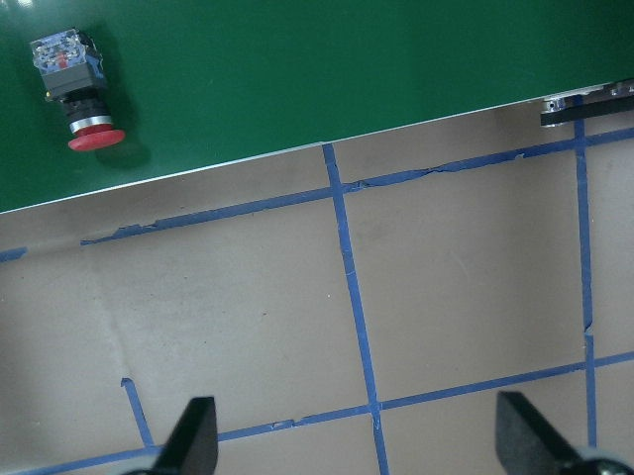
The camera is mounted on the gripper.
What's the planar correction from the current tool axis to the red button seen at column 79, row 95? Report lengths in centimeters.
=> 18.5 cm left; 14.5 cm up
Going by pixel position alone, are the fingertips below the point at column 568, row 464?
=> No
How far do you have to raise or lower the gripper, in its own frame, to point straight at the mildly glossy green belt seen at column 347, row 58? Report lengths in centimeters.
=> 17.6 cm up
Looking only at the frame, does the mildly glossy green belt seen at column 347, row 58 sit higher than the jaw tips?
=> Yes
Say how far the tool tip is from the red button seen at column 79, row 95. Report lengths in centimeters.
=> Roughly 29.7 cm
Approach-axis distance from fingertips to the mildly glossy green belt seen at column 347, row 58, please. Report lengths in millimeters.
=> Roughly 203 mm
